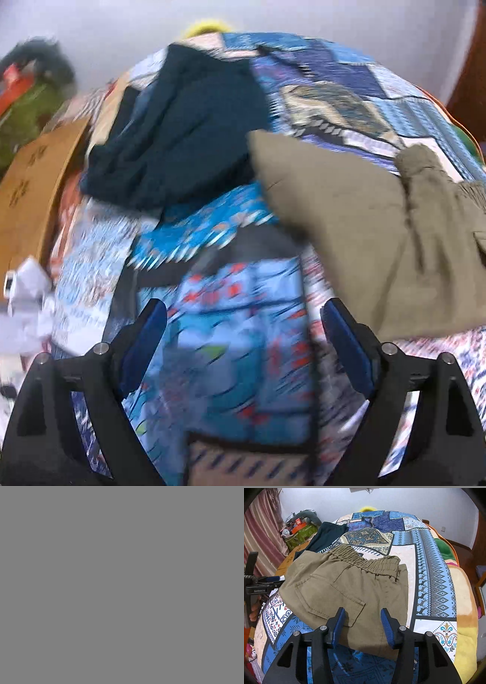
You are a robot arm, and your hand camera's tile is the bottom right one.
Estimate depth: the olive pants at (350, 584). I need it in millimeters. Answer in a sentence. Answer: From where the picture was taken, the olive pants at (350, 584) is about 157 millimeters away.
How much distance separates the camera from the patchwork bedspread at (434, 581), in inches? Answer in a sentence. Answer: The patchwork bedspread at (434, 581) has a depth from the camera of 5.9 inches.
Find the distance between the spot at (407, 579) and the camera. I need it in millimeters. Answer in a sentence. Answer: Measured from the camera, the spot at (407, 579) is 179 millimeters away.
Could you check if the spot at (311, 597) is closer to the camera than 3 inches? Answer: No
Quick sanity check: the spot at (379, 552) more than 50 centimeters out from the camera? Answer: No
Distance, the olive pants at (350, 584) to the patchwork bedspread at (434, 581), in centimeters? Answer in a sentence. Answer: The distance separating the olive pants at (350, 584) and the patchwork bedspread at (434, 581) is roughly 17.1 centimeters.
